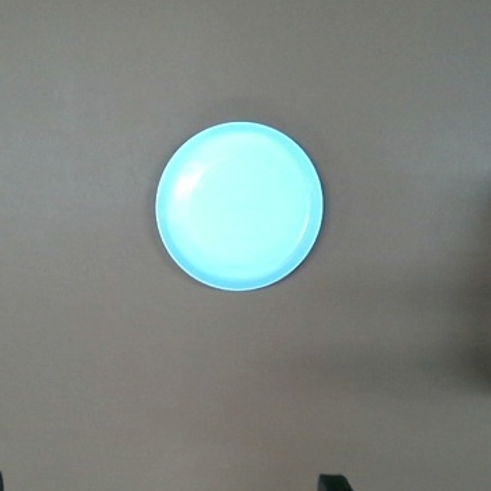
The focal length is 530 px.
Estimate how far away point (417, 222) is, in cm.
59.2
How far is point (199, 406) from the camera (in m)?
0.651
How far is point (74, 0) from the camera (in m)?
0.590
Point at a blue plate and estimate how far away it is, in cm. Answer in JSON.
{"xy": [239, 198], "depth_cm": 60.2}
